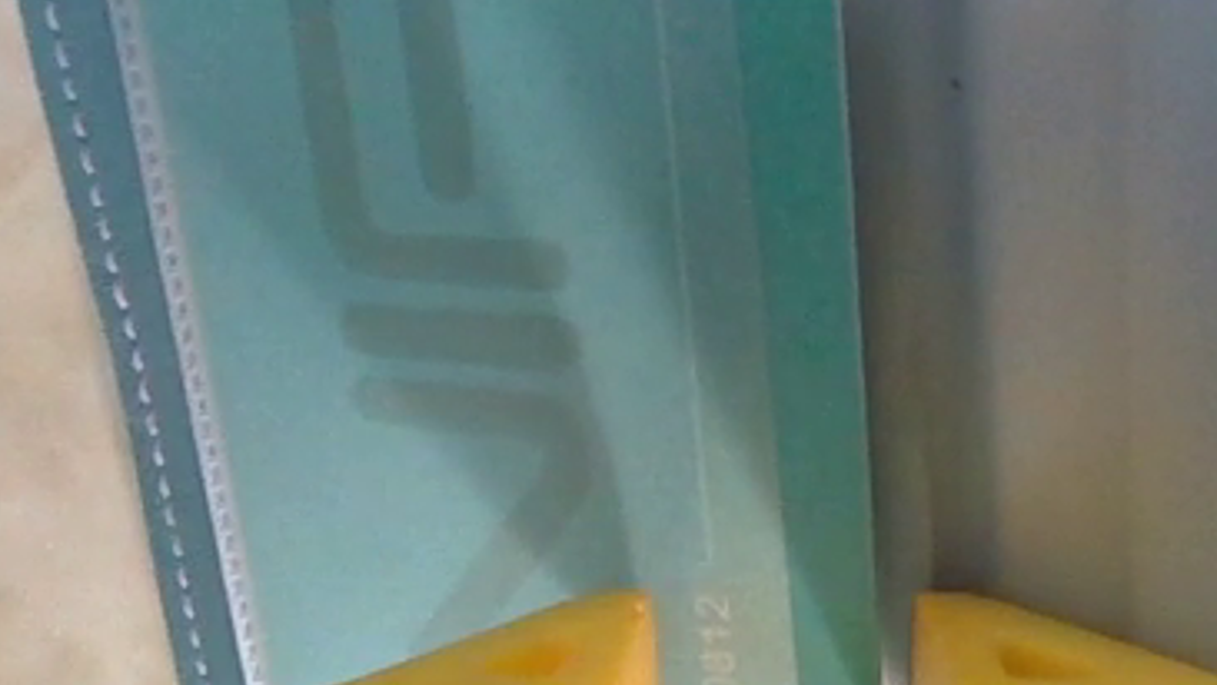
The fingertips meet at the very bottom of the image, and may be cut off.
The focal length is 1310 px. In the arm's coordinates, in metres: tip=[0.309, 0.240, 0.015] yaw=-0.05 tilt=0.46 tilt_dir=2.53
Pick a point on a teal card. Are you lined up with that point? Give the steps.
Teal card: at (500, 191)
Spot straight below the gripper: (787, 657)
Offset right in the picture ≈ -0.020 m
Offset up in the picture ≈ 0.033 m
Picture right, in the arm's axes = (cos(yaw), sin(yaw)) = (cos(-0.05), sin(-0.05)) = (0.999, -0.050)
Picture up, in the arm's axes = (-sin(yaw), cos(yaw)) = (0.050, 0.999)
Move = offset right × picture right + offset up × picture up = -0.020 × (0.999, -0.050) + 0.033 × (0.050, 0.999) = (-0.018, 0.034) m
Target = tip + move = (0.309, 0.240) + (-0.018, 0.034) = (0.291, 0.274) m
Length of the move = √((-0.018)² + 0.034²) = 0.038 m
Lined up (within 0.02 m)? 0.038 ≥ 0.02, so no
